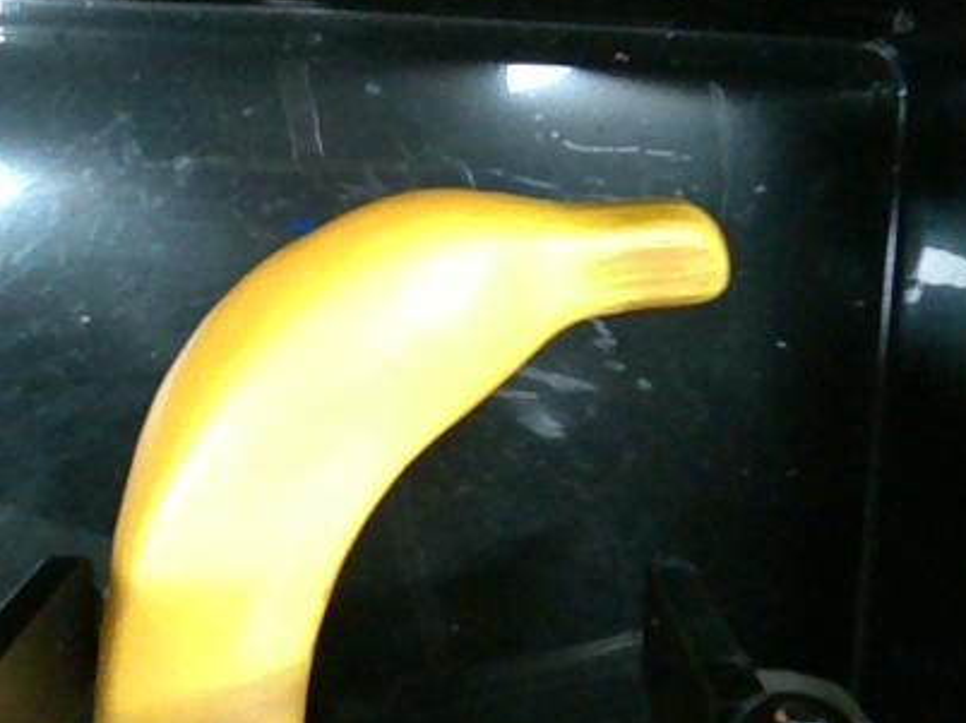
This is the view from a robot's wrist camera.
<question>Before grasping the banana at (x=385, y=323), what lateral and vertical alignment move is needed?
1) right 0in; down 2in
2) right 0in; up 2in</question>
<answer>2) right 0in; up 2in</answer>
